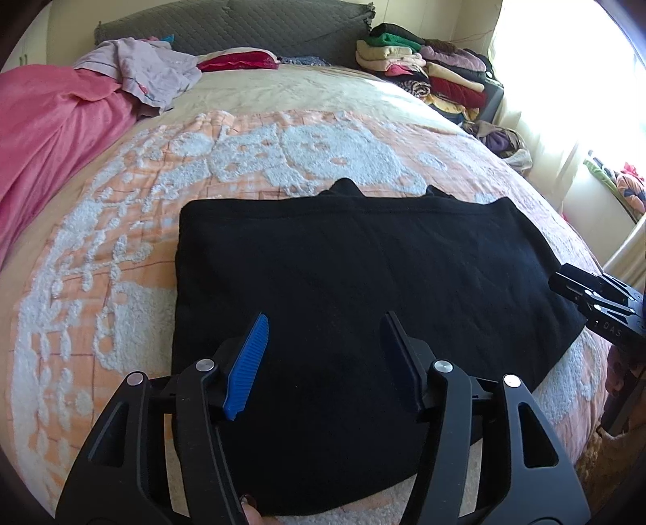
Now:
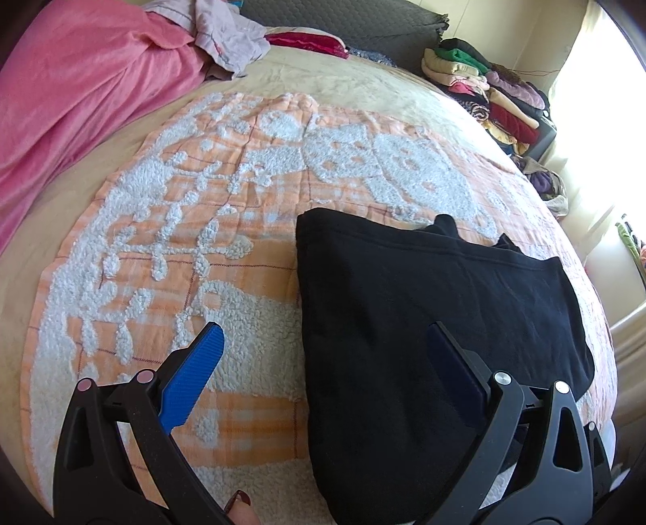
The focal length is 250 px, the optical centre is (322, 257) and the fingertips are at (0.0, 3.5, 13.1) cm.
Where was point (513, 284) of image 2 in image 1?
[444, 231]
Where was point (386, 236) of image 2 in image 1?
[262, 209]
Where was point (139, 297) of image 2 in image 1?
[74, 307]
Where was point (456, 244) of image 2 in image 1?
[351, 201]
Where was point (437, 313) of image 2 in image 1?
[323, 273]
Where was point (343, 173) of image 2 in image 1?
[244, 171]
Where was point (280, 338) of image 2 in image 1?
[169, 320]
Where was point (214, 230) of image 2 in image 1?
[123, 243]
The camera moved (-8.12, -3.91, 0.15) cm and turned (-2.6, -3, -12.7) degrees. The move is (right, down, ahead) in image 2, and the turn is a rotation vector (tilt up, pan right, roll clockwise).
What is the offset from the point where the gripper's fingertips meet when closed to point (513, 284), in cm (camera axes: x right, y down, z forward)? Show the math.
Same point in image 1: (444, 231)
Lens distortion: too large to triangulate
Estimated depth ≈ 23.2 cm
Right of the camera ≈ 22.8 cm
Down from the camera ≈ 3.2 cm
Offset = (right, down, depth) - fingertips = (22.8, 3.2, 23.2) - (0.0, 3.5, 13.1) = (22.8, -0.3, 10.1) cm
Is that point where the fingertips would close? no
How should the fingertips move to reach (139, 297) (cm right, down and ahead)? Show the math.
Same point in image 1: (74, 307)
Lens distortion: too large to triangulate
Estimated depth ≈ 14.1 cm
Right of the camera ≈ -13.1 cm
Down from the camera ≈ 2.9 cm
Offset = (right, down, depth) - fingertips = (-13.1, 2.9, 14.1) - (0.0, 3.5, 13.1) = (-13.1, -0.6, 1.0) cm
Is that point where the fingertips would close? no
